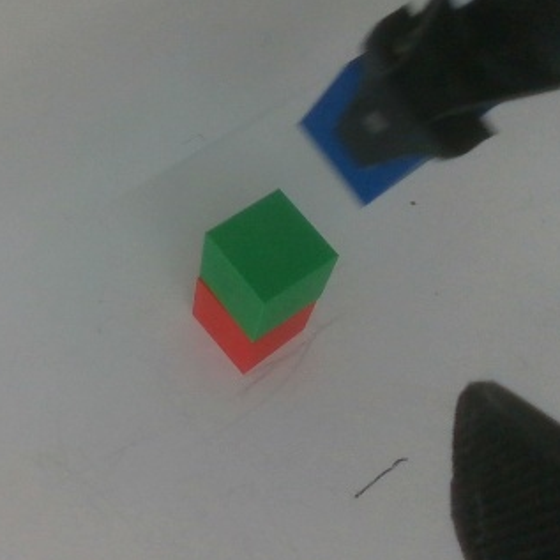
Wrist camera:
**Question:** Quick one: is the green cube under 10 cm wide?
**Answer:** yes

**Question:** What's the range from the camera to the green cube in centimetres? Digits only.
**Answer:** 39.1

